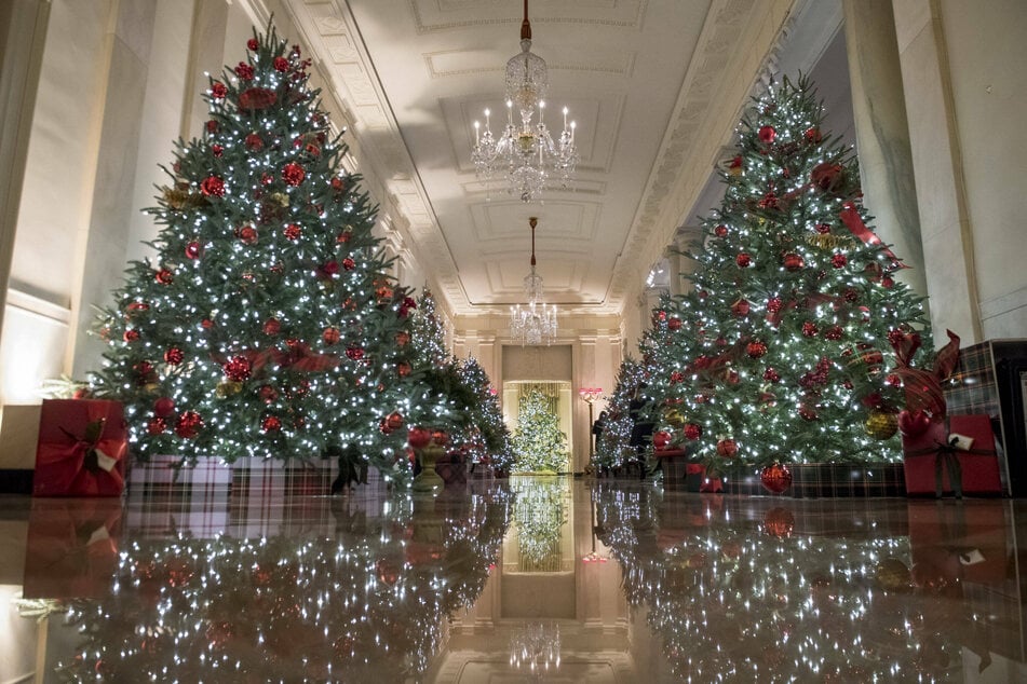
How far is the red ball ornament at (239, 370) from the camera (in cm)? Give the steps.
Opposite edges: (223, 367), (252, 367)
Physical size: about 15.2 cm
Size in the image = 252 - 223 = 29 px
Focal length: about 690 px
Depth = focal length * physical size / size in the image = 690 * 15.2 / 29 = 361.7 cm
